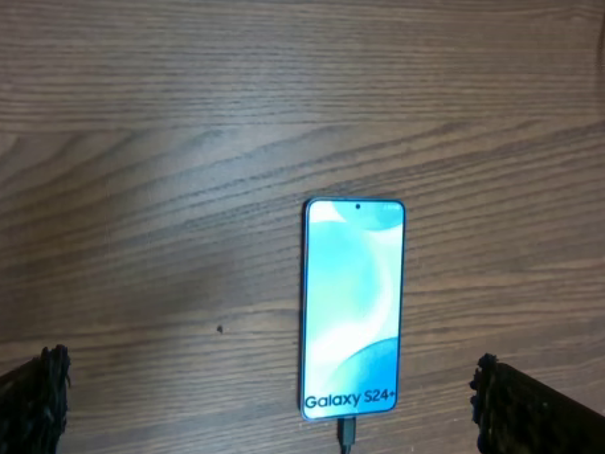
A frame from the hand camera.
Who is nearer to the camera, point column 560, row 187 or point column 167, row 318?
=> Point column 167, row 318
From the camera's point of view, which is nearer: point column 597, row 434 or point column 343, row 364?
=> Point column 597, row 434
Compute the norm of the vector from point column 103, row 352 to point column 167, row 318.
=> 0.045 meters
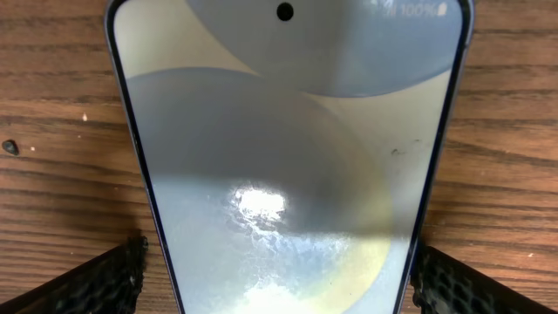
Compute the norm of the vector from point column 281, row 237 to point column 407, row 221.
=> 0.036 meters
